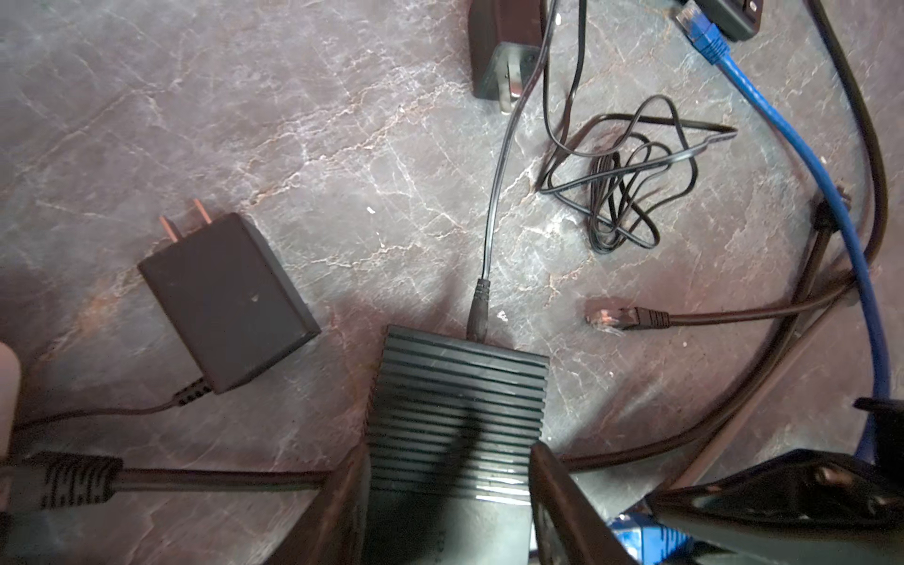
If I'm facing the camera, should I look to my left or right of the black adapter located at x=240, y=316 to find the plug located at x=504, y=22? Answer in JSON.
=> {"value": "left"}
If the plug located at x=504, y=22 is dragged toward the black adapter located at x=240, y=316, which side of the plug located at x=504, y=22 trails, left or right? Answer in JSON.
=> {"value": "right"}
